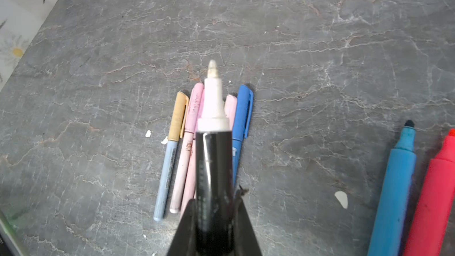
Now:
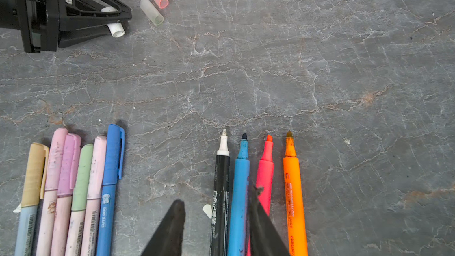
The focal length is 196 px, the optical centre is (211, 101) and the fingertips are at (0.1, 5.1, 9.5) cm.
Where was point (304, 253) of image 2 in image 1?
out of view
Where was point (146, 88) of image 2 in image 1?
[276, 55]
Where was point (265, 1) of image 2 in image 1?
out of view
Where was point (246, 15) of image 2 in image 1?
out of view
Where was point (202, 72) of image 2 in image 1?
[347, 42]
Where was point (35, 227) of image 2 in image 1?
[175, 158]
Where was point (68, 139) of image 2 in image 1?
[204, 93]
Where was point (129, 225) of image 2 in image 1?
[250, 183]
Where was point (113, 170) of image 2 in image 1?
[241, 128]
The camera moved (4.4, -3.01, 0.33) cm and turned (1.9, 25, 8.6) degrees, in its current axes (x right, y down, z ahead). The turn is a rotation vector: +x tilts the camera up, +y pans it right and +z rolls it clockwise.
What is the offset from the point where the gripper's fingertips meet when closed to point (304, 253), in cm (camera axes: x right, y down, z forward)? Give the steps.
In image 1: out of view, so can't triangulate
Estimated depth: about 16.7 cm
Right of the camera: about 7.9 cm
Down from the camera: about 12.1 cm
Offset = (right, down, depth) - fingertips = (7.9, 12.1, 16.7) - (0.1, 5.1, 9.5) = (7.8, 7.0, 7.2) cm
Would closing now pinch that exact spot? no
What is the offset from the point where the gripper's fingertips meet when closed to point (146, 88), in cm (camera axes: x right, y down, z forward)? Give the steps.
In image 1: (276, 55)
Lens distortion: small
Without the rotation = (276, 55) rotated by (-1.9, -25, -8.6) degrees = (182, 61)
Shift in x = 182 - 146 = 36 px
Pixels from centre = 182 - 211 = -29 px
Depth = (focal length * move right - pixels from centre * move ahead) / shift = (196 * 4.4 - (-29) * 0.33) / 36 = (862.4 - (-9.57)) / 36 = 871.97 / 36 = 24.2 cm
Right of the camera = (x - centre x) * depth / focal length = (146 - 211) * 24.2 / 196 = -8.0 cm
Down from the camera = (y - centre y) * depth / focal length = (88 - 101) * 24.2 / 196 = -1.6 cm
Offset = (right, down, depth) - fingertips = (-8.0, -1.6, 24.2) - (0.1, 5.1, 9.5) = (-8.1, -6.7, 14.7) cm
Would closing now pinch that exact spot? no
